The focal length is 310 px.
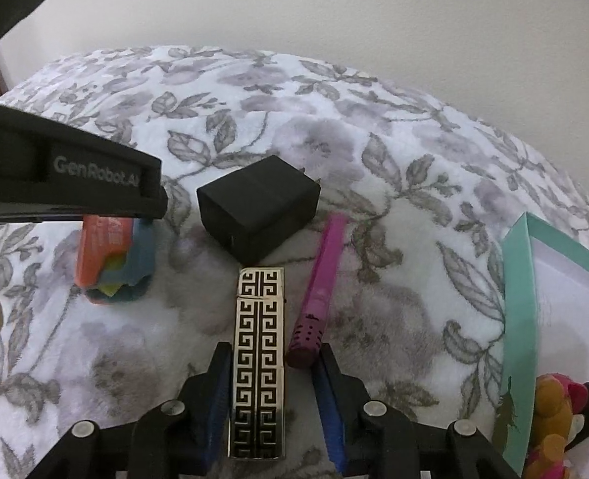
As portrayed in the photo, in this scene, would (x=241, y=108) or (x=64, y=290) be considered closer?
(x=64, y=290)

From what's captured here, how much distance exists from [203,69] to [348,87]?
0.17 m

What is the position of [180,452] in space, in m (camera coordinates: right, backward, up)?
(-0.028, -0.058, -0.052)

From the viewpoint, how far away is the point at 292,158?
20.2 cm

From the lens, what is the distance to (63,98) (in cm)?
28.9

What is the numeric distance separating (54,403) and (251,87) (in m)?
0.30

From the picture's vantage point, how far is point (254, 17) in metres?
0.33

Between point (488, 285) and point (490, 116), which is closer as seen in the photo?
point (488, 285)

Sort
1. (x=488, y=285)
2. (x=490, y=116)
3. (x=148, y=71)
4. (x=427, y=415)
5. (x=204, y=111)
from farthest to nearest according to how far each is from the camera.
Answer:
(x=148, y=71), (x=490, y=116), (x=204, y=111), (x=488, y=285), (x=427, y=415)

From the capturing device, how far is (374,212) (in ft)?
0.58

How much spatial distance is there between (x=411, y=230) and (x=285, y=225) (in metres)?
0.08

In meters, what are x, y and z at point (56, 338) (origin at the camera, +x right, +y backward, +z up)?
(-0.121, -0.114, -0.048)

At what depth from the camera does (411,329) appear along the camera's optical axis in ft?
0.44

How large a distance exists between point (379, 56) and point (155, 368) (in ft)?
1.23

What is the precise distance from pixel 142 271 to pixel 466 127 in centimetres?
31.2

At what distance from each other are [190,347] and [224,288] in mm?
33

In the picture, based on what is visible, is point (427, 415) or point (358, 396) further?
point (427, 415)

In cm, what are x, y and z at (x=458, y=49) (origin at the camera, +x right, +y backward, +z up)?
(18.7, -25.8, 21.8)

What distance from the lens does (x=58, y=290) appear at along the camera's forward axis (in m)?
0.13

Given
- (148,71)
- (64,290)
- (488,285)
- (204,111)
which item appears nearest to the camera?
(64,290)

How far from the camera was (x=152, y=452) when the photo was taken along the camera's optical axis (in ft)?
0.17

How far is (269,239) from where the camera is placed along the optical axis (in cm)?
14.3

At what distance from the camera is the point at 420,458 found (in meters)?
0.06
